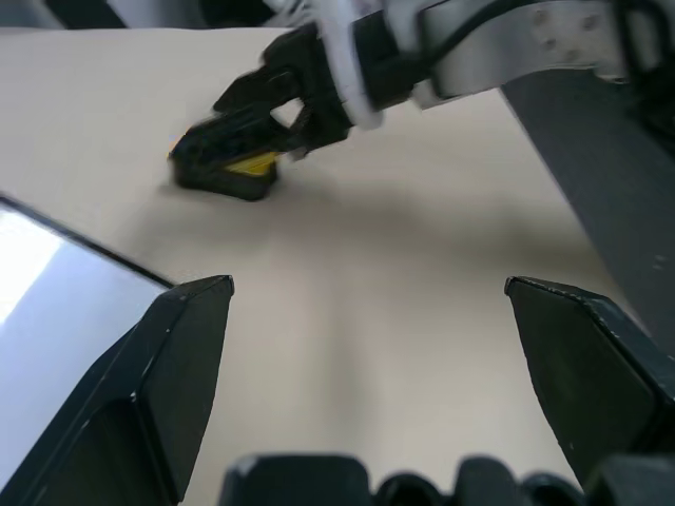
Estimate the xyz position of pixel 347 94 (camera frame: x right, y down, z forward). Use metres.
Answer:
(0.005, -0.079, 0.204)

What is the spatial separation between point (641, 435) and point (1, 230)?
8.11 inches

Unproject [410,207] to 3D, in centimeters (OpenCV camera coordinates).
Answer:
(4.8, -3.1, 27.5)

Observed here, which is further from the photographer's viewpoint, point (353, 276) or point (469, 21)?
point (353, 276)

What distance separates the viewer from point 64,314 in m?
0.161

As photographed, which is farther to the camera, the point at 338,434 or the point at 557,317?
the point at 338,434

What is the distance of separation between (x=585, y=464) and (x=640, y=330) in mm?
25

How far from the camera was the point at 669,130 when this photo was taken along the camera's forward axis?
0.642 feet

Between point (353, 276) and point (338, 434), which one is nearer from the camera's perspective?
point (338, 434)

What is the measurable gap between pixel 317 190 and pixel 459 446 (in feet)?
0.585

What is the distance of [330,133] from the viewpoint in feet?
0.745

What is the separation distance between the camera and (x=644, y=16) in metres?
0.170

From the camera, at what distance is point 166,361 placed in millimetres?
64

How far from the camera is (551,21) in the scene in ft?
0.593

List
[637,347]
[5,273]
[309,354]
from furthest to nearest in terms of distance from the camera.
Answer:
[309,354] > [5,273] > [637,347]

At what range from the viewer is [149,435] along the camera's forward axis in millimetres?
61

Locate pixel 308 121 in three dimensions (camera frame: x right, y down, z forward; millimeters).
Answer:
(-16, -72, 223)

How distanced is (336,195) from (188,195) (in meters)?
0.099

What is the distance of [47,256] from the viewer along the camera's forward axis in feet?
0.547

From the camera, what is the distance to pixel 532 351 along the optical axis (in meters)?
0.091

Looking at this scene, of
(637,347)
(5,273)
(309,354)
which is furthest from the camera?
(309,354)

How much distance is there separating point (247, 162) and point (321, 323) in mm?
114
